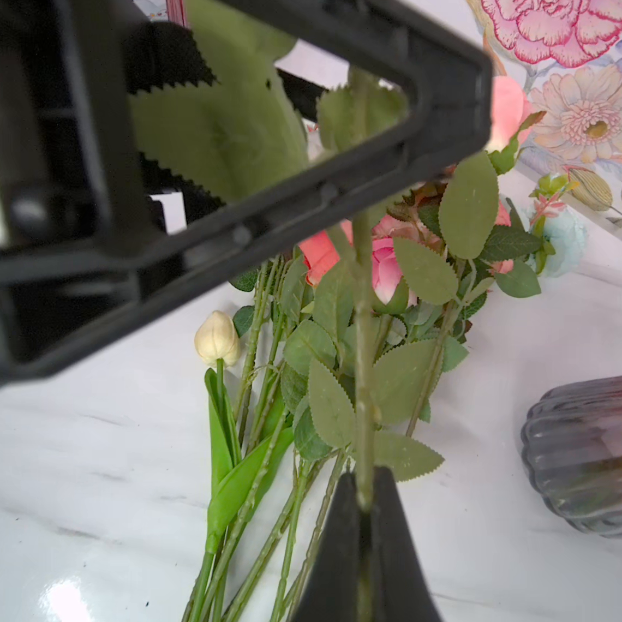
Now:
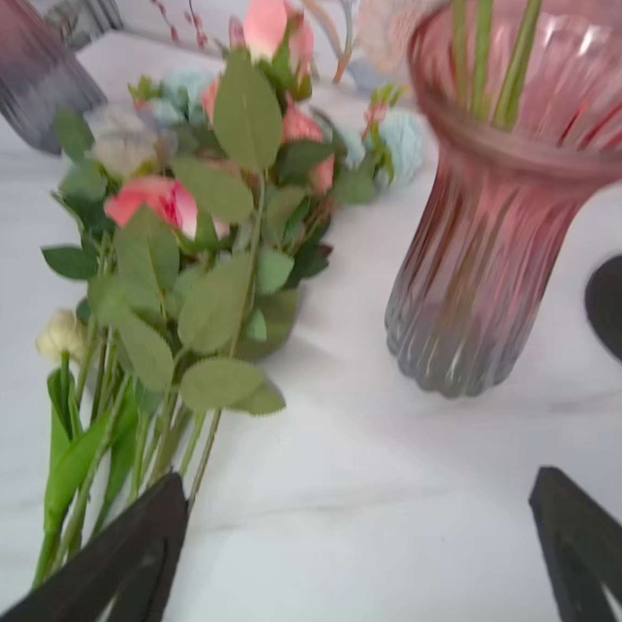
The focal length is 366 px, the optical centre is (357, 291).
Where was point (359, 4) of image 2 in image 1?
[546, 79]
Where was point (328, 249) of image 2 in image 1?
[468, 326]
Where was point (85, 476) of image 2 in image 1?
[243, 504]
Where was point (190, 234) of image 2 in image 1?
[384, 300]
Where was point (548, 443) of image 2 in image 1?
out of view
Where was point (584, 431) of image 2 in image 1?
out of view
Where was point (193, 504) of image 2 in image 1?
hidden
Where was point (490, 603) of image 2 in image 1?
out of view
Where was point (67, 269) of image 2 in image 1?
[235, 275]
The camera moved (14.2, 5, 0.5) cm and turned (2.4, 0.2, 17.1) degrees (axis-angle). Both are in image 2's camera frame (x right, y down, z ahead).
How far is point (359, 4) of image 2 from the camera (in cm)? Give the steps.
In image 1: (546, 79)
Lens distortion: small, but non-square pixels can throw off triangulation
Depth ≈ 42.1 cm
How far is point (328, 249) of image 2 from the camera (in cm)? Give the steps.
In image 1: (468, 326)
Lens distortion: small
Without the rotation = (468, 326) rotated by (-2.4, -0.2, -17.1) degrees = (475, 307)
Shift in x = 475 - 328 = 147 px
Pixels from centre = 475 - 357 = 118 px
Depth = (focal length · move right - pixels from centre · move ahead) / shift = (366 · 14.2 - 118 · 0.5) / 147 = (5197.2 - 59) / 147 = 5138.2 / 147 = 35.0 cm
